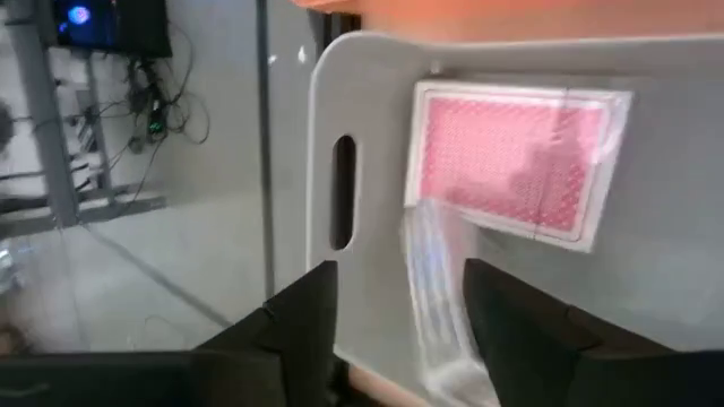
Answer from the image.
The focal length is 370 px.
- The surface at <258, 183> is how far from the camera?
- 64.8 inches.
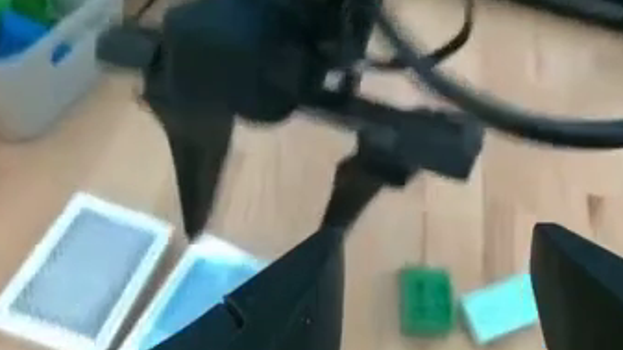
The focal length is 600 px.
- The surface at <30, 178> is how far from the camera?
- 16.5 inches.
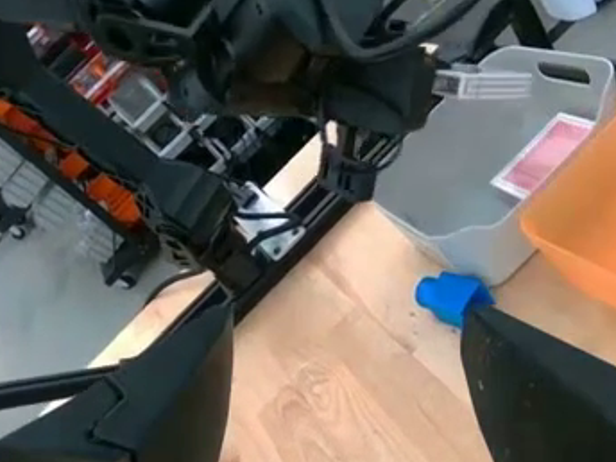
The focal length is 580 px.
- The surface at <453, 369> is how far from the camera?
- 17.6 inches.
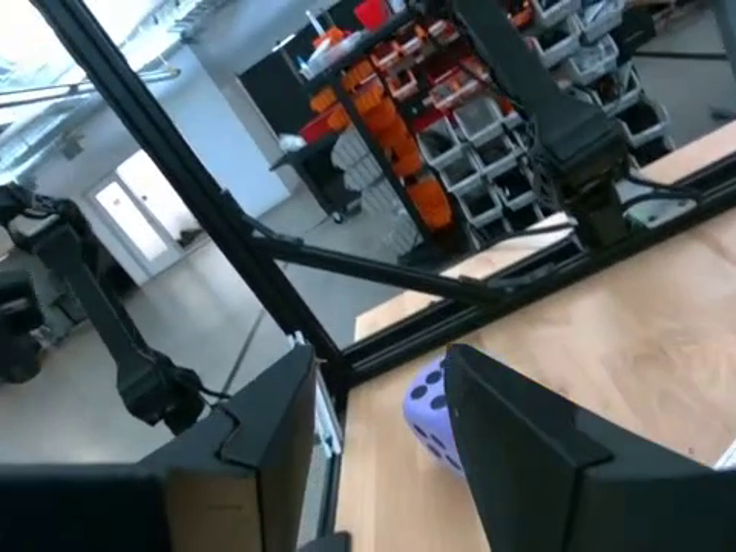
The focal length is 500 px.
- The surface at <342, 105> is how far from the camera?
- 94.7 inches.
